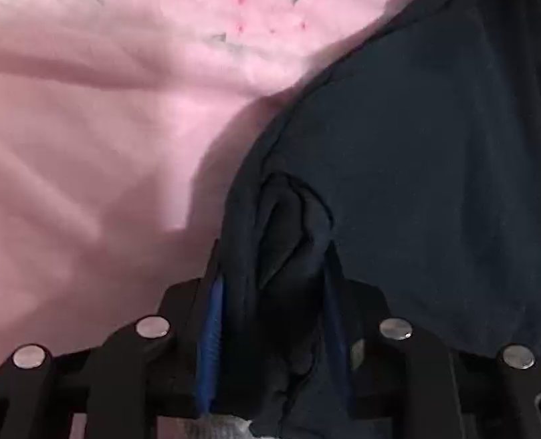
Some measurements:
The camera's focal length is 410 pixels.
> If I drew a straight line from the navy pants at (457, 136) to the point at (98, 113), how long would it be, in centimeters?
13.6 centimeters
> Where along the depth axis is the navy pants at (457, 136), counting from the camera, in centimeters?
15.2 centimeters
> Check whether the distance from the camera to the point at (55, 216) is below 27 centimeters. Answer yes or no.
yes
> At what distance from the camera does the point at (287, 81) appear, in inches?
5.8 inches
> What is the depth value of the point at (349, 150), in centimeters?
13.3 centimeters
